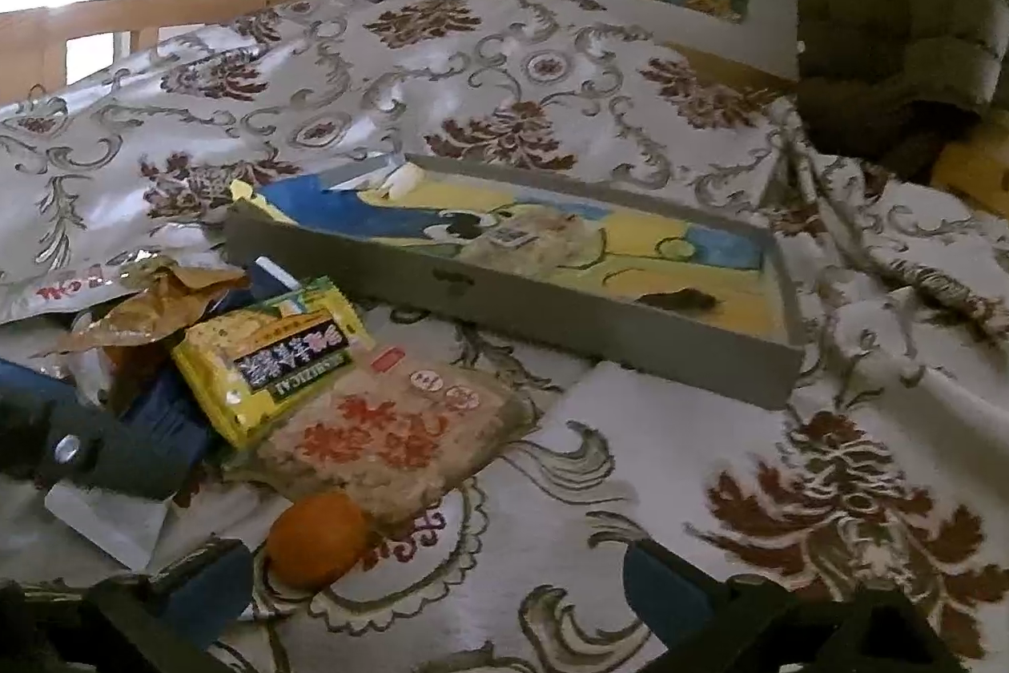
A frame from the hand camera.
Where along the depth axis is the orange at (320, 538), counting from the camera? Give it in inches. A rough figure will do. 7 inches
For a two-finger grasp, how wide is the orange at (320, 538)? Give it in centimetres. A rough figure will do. 4 centimetres
